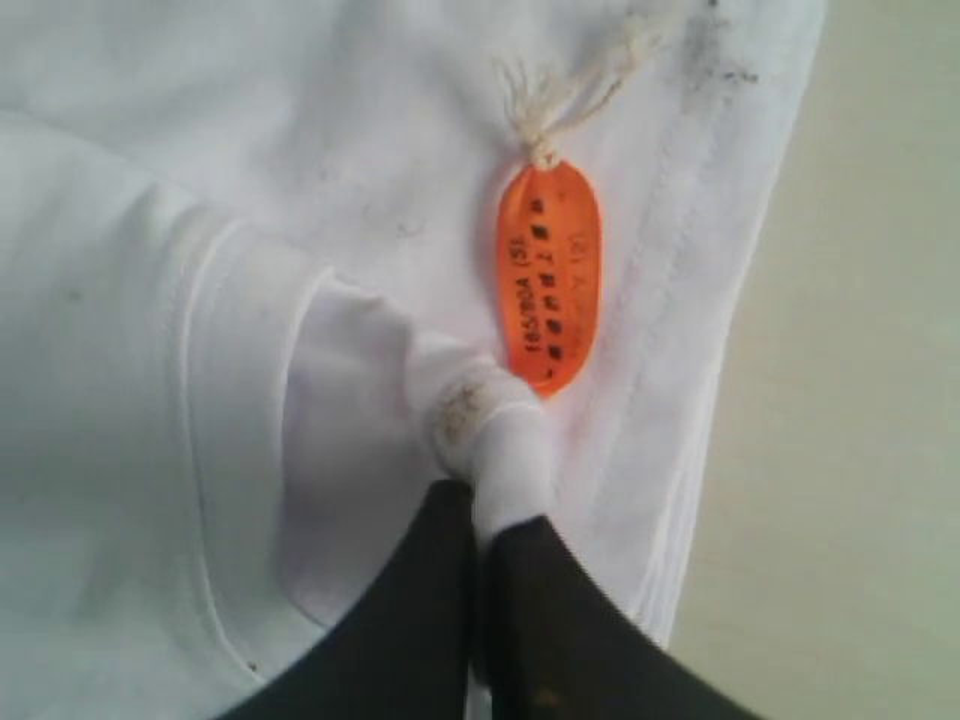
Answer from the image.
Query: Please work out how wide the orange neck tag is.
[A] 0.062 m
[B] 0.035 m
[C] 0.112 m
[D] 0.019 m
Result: D
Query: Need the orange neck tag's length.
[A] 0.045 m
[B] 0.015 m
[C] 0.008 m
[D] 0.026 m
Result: A
